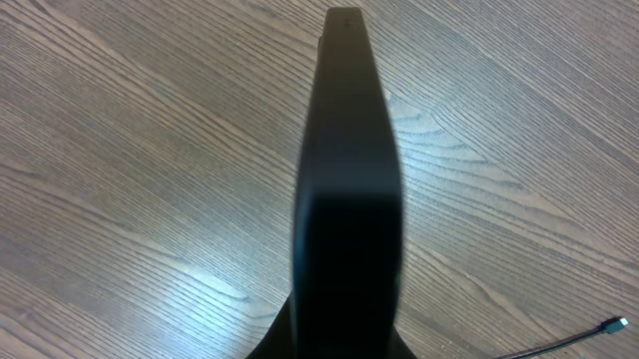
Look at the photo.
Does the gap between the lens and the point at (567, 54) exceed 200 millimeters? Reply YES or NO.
YES
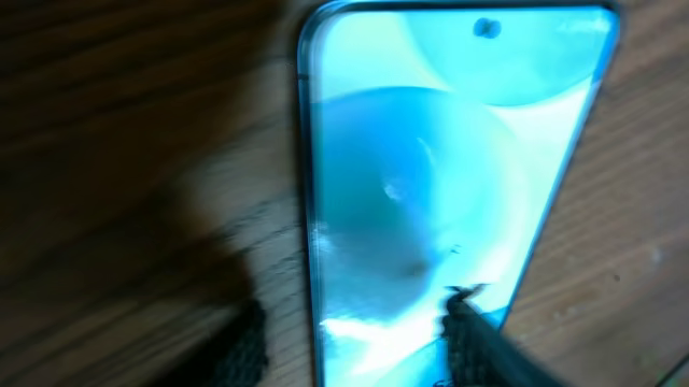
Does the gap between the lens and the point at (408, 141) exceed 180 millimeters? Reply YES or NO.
NO
